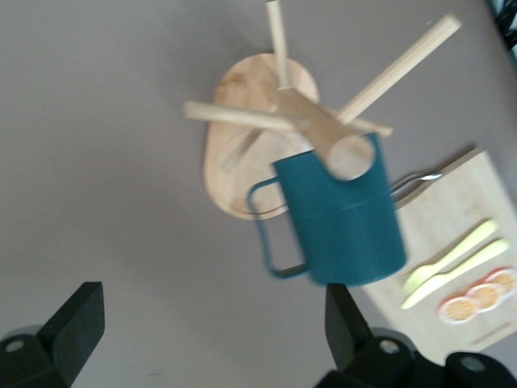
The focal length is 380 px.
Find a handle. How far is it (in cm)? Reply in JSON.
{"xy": [489, 227], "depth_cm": 53.3}
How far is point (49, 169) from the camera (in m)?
0.48
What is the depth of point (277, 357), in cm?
61.3
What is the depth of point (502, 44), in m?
0.47
